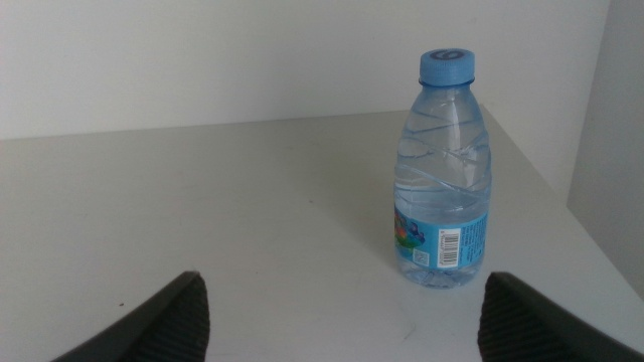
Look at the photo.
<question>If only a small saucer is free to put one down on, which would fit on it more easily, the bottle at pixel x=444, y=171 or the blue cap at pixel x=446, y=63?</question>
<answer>the blue cap</answer>
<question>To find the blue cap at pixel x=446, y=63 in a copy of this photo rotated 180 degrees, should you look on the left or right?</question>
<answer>left</answer>
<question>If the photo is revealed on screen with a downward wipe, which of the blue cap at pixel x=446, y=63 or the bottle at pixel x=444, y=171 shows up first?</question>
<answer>the blue cap</answer>
